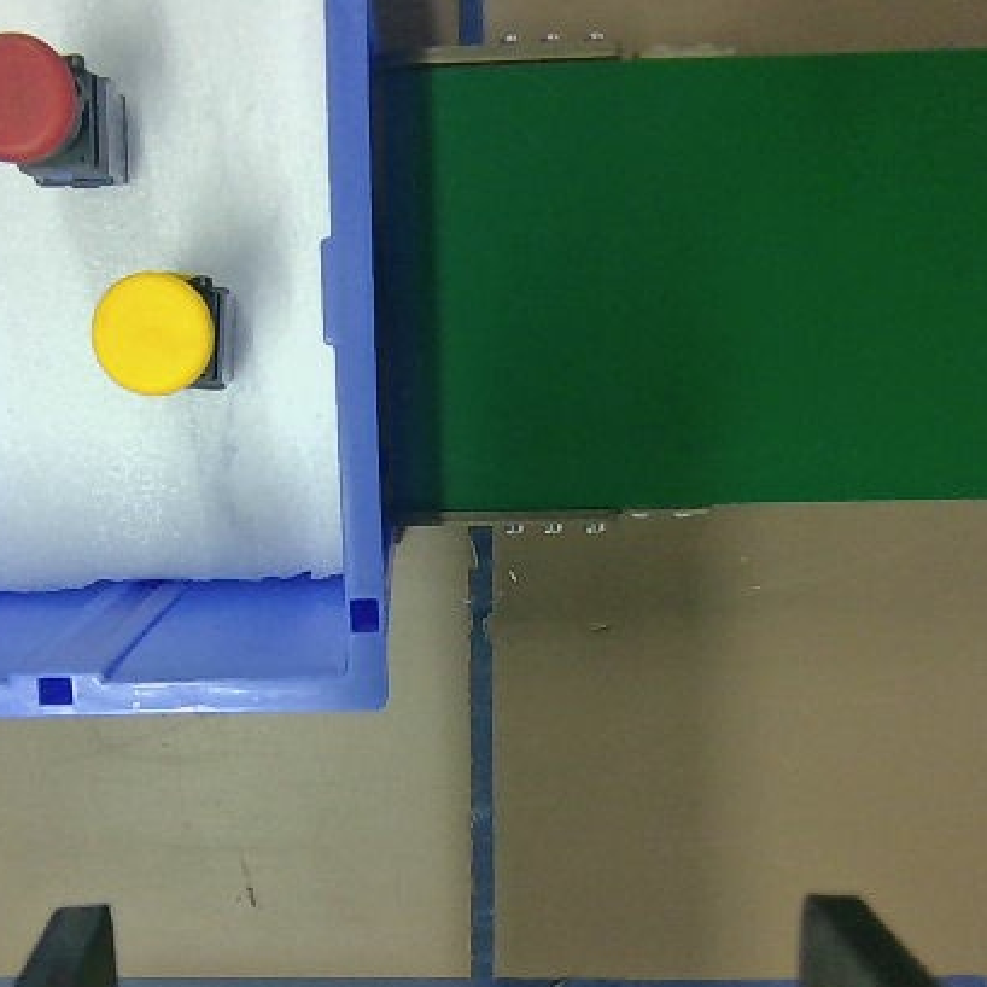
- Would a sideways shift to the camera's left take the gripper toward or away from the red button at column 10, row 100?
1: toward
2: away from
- 1
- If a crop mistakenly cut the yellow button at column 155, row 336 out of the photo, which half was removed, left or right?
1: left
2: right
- 1
